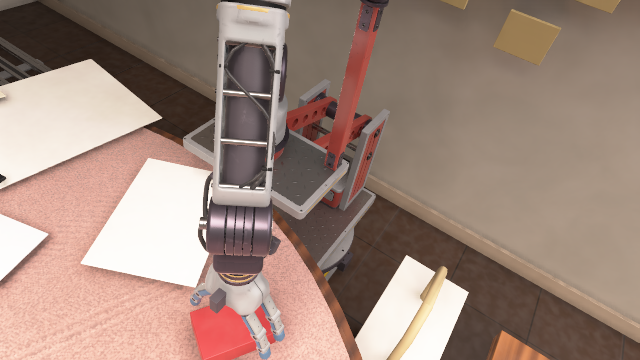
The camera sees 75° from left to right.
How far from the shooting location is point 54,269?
0.791 metres

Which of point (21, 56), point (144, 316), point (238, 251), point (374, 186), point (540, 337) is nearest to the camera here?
point (238, 251)

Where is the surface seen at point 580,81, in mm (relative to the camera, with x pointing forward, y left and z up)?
(1368, -849, 321)

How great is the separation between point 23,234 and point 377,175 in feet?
5.066

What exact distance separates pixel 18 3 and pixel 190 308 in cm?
304.2

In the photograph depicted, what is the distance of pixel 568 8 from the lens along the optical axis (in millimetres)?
1277

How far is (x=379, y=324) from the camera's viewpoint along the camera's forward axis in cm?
108.0

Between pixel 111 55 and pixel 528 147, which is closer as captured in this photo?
pixel 528 147

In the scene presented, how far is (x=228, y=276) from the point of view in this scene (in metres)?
0.557

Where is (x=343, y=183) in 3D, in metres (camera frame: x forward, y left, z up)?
(1.581, -0.089, -0.013)

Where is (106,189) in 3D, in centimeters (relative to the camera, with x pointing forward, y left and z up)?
(93.9, 47.8, -2.1)

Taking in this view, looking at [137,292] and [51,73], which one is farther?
[51,73]

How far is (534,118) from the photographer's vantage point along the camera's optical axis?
151.4 cm

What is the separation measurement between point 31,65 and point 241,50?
8.228 ft

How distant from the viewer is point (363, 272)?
70.72 inches

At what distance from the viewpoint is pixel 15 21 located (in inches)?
105.57

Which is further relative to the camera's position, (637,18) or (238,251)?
(637,18)

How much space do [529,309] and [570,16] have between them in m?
1.184

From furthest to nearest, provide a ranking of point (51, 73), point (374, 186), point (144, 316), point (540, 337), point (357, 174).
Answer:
point (374, 186) → point (540, 337) → point (357, 174) → point (51, 73) → point (144, 316)

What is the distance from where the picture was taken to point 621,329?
70.14 inches

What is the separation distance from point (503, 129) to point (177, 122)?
1617 millimetres

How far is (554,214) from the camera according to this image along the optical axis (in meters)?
1.679

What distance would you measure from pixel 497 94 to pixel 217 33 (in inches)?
54.97
